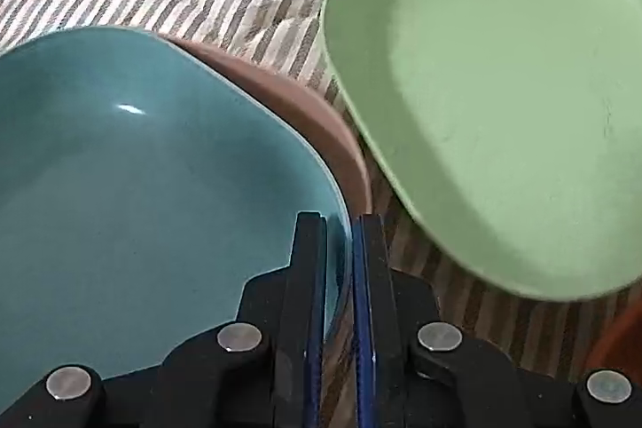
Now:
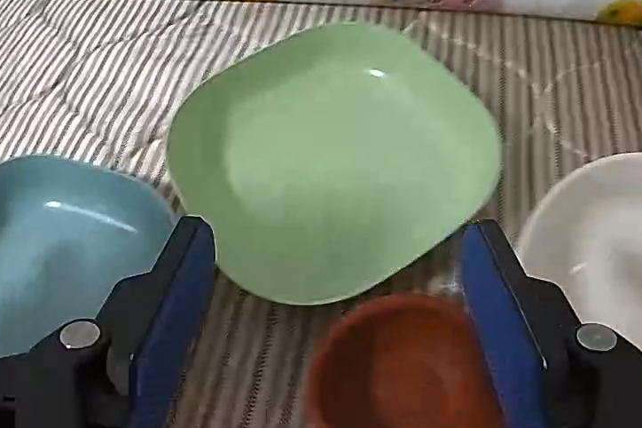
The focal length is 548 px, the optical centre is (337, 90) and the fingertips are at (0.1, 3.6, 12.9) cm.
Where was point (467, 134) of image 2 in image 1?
out of view
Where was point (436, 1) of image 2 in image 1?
out of view
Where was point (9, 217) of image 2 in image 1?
[53, 121]
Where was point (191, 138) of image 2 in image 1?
[354, 18]
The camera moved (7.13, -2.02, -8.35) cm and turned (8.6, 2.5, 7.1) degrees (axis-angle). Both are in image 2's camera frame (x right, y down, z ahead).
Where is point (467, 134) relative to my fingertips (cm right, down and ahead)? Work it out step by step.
In image 1: out of view, so can't triangulate
Depth: about 25.6 cm
Right of the camera = (x - centre x) * depth / focal length = (467 - 337) * 25.6 / 548 = 6.1 cm
Down from the camera = (y - centre y) * depth / focal length = (134 - 90) * 25.6 / 548 = 2.1 cm
From the fingertips = (right, down, depth) - fingertips = (6.1, 2.1, 25.6) - (0.1, 3.6, 12.9) = (6.0, -1.5, 12.7) cm
Would closing now pinch that exact spot? no
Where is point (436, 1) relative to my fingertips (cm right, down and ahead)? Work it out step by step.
In image 1: out of view, so can't triangulate
Depth: about 33.6 cm
Right of the camera: about 6.2 cm
Down from the camera: about -5.6 cm
From the fingertips = (right, down, depth) - fingertips = (6.2, -5.6, 33.6) - (0.1, 3.6, 12.9) = (6.1, -9.2, 20.7) cm
Would closing now pinch that exact spot? no
